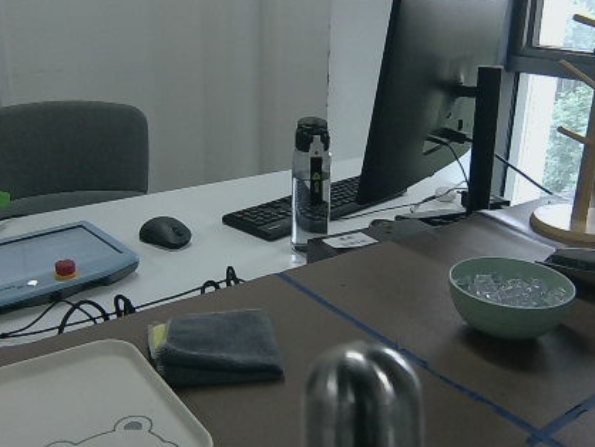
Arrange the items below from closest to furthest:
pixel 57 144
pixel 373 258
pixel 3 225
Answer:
pixel 373 258, pixel 3 225, pixel 57 144

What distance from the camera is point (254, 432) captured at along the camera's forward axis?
1.830 feet

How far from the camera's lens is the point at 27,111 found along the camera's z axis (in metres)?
1.748

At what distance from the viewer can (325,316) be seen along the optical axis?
2.468 ft

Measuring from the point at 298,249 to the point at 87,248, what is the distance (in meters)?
0.359

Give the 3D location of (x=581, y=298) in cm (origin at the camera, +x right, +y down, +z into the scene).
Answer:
(35.1, 9.3, 81.1)

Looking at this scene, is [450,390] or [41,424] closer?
[41,424]

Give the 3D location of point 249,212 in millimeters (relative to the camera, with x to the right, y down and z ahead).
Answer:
(-96, -22, 1340)

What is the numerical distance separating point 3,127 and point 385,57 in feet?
3.891

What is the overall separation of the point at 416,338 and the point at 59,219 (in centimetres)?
85.0

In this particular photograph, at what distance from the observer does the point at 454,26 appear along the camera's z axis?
1091 millimetres

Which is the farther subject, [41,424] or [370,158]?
[370,158]

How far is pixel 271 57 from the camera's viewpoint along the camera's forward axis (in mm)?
2539

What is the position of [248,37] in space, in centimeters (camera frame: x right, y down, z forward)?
(-19.1, -72.3, 258.4)

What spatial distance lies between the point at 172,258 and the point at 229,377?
0.554 m

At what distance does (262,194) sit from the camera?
1497 millimetres

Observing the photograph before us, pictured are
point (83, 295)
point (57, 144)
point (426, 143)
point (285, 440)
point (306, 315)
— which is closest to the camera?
point (285, 440)

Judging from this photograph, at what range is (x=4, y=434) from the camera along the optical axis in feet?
1.793

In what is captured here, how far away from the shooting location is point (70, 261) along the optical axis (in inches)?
40.00

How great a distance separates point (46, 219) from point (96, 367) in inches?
29.03

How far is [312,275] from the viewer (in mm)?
856

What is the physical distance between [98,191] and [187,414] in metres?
1.399

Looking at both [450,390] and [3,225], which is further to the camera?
[3,225]
